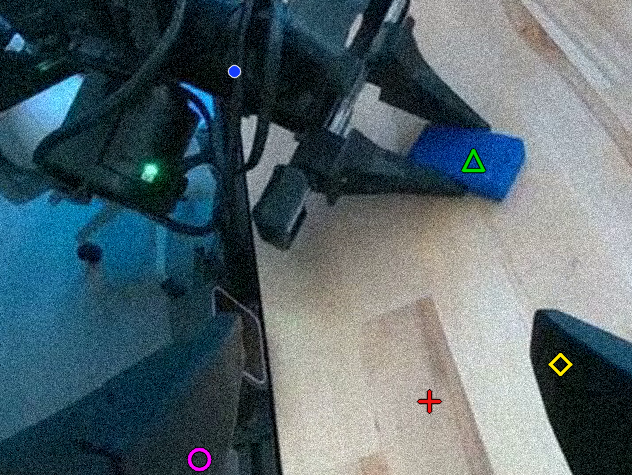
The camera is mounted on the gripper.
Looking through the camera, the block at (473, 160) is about thirty-two centimetres away.
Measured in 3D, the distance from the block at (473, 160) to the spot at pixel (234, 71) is fourteen centimetres.
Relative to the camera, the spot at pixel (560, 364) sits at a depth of nine centimetres.
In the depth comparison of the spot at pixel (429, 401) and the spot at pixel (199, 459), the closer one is the spot at pixel (199, 459).
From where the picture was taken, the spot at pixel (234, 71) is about twenty-nine centimetres away.
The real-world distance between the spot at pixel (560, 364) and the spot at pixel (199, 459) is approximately six centimetres.
